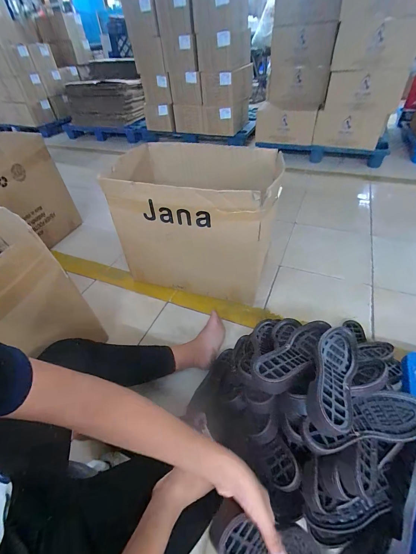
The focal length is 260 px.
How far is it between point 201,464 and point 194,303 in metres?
0.76

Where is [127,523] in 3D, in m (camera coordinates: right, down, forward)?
(-0.117, 0.361, 0.380)

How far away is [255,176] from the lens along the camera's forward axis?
109.1 centimetres

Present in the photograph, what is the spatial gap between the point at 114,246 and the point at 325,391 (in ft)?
3.96

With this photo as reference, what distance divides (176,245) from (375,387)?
28.61 inches

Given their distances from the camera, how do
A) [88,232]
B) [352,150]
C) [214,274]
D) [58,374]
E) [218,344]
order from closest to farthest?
1. [58,374]
2. [218,344]
3. [214,274]
4. [88,232]
5. [352,150]

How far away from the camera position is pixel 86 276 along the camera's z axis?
1326 millimetres

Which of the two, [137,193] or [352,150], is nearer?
[137,193]

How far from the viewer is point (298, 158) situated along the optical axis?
2.04 m

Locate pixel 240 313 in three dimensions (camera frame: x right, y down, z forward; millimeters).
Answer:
(137, 151, 1084)

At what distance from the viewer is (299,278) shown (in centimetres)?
119.6

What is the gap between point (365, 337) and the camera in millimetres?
952

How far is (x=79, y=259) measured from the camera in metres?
1.42

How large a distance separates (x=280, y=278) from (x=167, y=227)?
592 mm

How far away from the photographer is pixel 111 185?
88.8 cm

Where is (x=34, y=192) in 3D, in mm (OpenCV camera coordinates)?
(-822, -400, 1235)

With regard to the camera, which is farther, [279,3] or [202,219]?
[279,3]

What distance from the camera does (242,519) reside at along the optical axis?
1.248 ft

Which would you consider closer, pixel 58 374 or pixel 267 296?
pixel 58 374

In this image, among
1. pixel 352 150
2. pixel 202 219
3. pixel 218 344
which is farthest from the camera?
pixel 352 150

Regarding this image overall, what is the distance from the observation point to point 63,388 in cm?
32.3

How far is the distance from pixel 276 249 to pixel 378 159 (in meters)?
1.29

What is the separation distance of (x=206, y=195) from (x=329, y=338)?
0.51 meters
